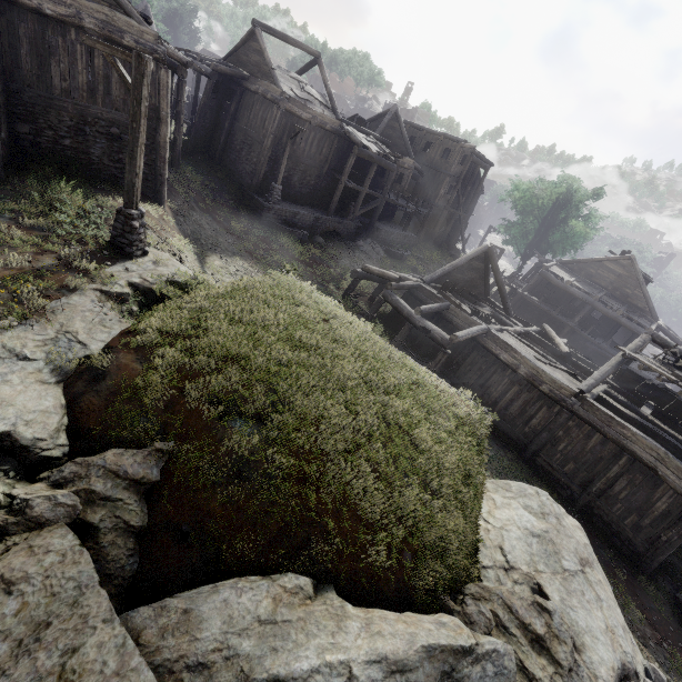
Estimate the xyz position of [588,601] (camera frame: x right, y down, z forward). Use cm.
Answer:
(625, 658, 904)

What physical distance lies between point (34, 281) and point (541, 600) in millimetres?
12085

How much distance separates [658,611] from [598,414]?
6309mm

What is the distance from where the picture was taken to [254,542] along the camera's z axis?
18.3ft

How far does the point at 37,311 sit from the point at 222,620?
6.45 meters

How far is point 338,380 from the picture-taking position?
8008 mm

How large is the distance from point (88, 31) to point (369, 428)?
15308mm

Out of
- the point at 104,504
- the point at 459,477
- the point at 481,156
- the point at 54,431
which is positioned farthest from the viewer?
the point at 481,156

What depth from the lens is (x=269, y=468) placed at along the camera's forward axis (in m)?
6.13

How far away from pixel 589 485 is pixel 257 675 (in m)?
14.6

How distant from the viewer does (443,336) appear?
1594cm

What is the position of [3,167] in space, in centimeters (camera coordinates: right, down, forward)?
(-1061, -548, 1112)

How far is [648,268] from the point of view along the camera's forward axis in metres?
63.0

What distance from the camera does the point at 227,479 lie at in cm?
593

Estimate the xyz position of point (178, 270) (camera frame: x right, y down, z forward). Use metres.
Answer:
(-4.81, -2.09, 10.47)

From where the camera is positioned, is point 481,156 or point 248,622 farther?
point 481,156

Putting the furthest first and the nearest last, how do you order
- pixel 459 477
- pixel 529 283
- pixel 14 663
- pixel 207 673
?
pixel 529 283 → pixel 459 477 → pixel 207 673 → pixel 14 663

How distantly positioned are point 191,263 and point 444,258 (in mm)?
29938

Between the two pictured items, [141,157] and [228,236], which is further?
[228,236]

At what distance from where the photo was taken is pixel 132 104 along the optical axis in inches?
333

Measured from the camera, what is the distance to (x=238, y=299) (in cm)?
885

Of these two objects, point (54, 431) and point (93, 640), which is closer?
point (93, 640)

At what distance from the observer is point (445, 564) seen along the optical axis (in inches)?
262
